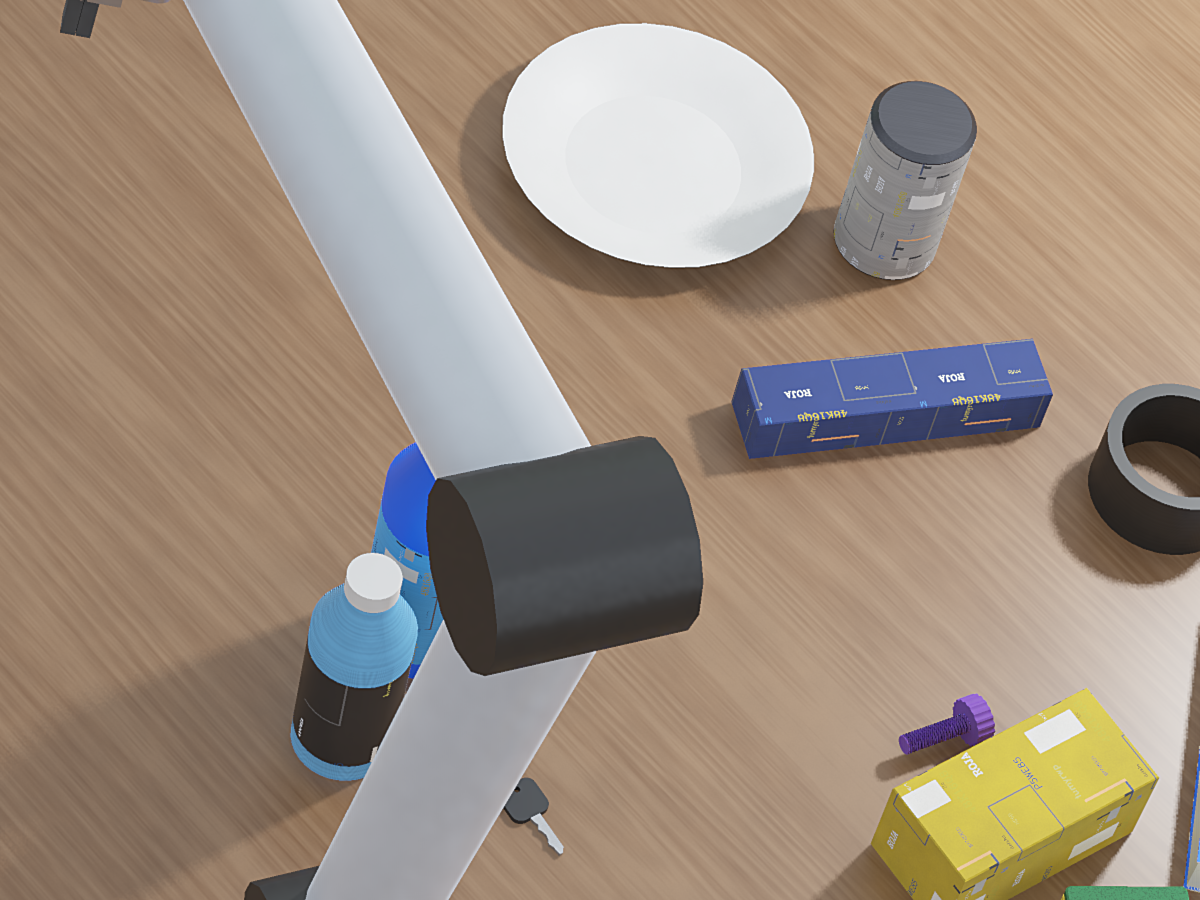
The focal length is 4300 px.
range to the can at <904, 179> = 2.60 metres.
the bottle at <354, 670> observed depth = 2.32 metres.
estimated depth of the bolt at <962, 724> = 2.47 metres.
deeper of the point at <674, 137> and the point at <375, 801> = The point at <674, 137>.
the box at <891, 398> camera distance = 2.59 metres.
sensor-to-point at <942, 787> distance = 2.40 metres.
